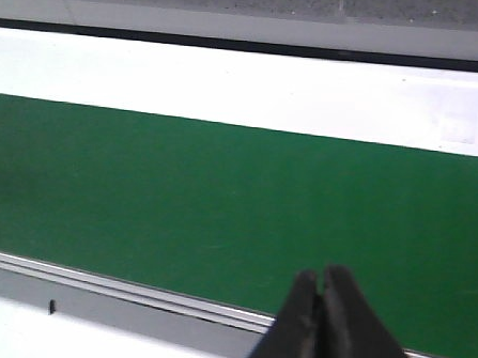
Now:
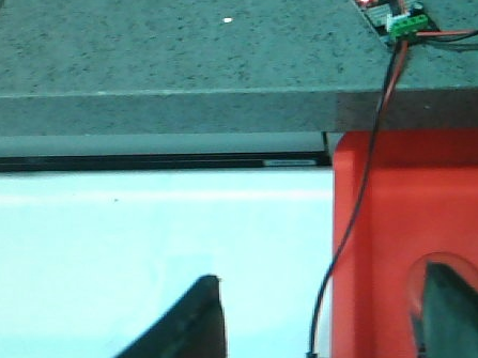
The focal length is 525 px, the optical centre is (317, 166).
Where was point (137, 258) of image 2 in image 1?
[423, 110]
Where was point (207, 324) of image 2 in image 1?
on the gripper
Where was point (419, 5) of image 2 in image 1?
out of view
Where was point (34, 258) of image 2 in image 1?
[349, 101]
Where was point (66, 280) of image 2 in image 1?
[373, 115]
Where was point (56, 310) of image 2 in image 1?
[368, 128]
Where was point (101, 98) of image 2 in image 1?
out of view
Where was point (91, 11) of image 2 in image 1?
out of view
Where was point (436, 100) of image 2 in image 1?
out of view
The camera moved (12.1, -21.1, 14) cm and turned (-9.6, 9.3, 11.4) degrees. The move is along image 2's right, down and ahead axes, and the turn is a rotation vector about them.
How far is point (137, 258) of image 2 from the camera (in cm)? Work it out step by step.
In image 1: (423, 110)
Lens distortion: small
With the camera's turn undone = (423, 110) rotated by (9.6, -9.3, -11.4) degrees = (317, 9)
Parallax in y = 9 - 258 = -249 px
Pixels from centre = 9 - 166 = -157 px
Depth = (focal length * move down - pixels from centre * move ahead) / parallax = (525 * (-21.1) - (-157) * 14) / (-249) = (-11077.5 - (-2198)) / (-249) = -8879.5 / (-249) = 35.7 cm
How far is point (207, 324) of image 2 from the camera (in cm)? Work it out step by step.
In image 1: it moves with the camera, so can't triangulate
Depth ~ 9.9 cm
